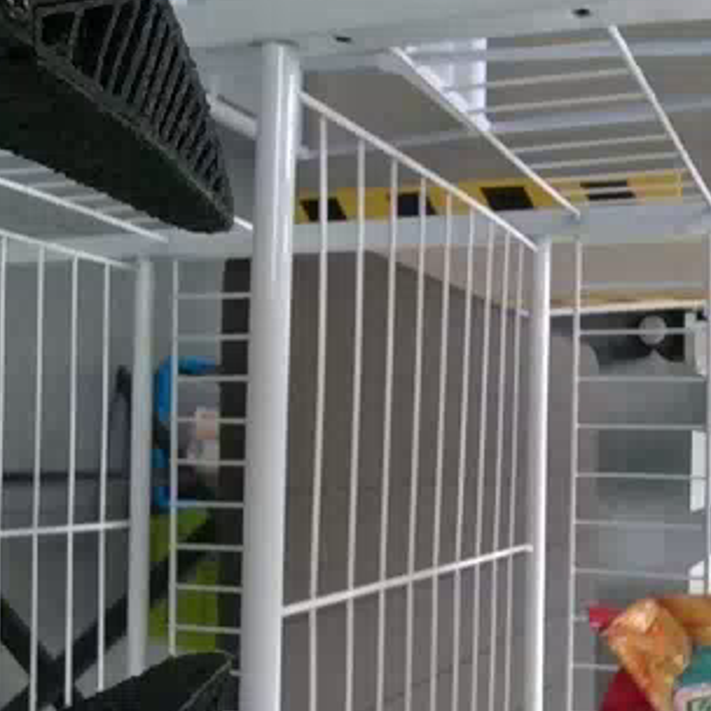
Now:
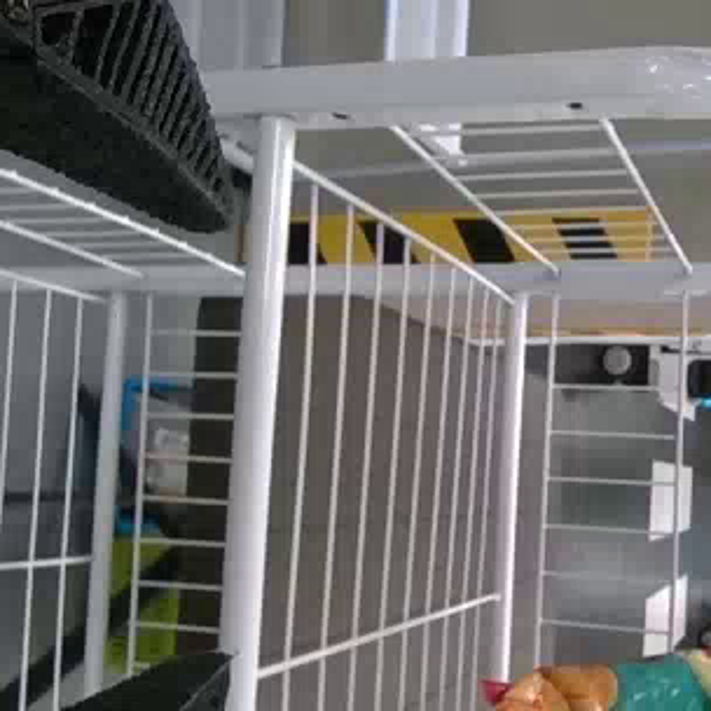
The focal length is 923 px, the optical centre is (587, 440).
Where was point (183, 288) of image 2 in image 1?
[208, 252]
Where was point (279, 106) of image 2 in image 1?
[280, 30]
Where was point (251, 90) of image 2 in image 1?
[252, 15]
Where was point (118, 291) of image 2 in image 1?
[144, 256]
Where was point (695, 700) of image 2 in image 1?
moved
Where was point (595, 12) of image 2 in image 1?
out of view
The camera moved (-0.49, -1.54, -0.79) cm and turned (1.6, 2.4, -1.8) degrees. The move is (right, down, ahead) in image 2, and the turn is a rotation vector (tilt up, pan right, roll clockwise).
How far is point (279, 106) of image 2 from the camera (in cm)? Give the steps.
Match in image 1: (280, 30)
Lens distortion: small
With the camera's turn undone = (280, 30) rotated by (-1.6, -2.4, 1.8) degrees = (253, 45)
Parallax in y = 45 - 106 = -61 px
Pixels from centre = 45 - 440 = -395 px
Depth = (focal length × move down - pixels from centre × move ahead) / parallax = (923 × (-1.54) - (-395) × (-0.79)) / (-61) = (-1421.42 - 312.05) / (-61) = -1733.47 / (-61) = 28.4 cm
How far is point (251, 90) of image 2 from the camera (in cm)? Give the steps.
Match in image 1: (252, 15)
Lens distortion: small
With the camera's turn undone = (252, 15) rotated by (-1.6, -2.4, 1.8) degrees = (225, 29)
Parallax in y = 29 - 90 = -61 px
Pixels from centre = 29 - 440 = -411 px
Depth = (focal length × move down - pixels from centre × move ahead) / parallax = (923 × (-1.54) - (-411) × (-0.79)) / (-61) = (-1421.42 - 324.69) / (-61) = -1746.11 / (-61) = 28.6 cm
